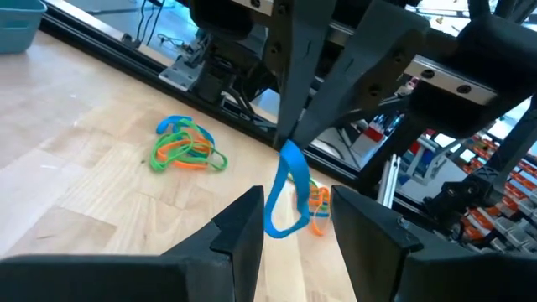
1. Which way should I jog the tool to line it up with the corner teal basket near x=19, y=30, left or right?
left
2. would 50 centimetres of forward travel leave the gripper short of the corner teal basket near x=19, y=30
no
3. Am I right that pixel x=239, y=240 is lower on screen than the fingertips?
yes
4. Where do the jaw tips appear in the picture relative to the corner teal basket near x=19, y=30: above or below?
below
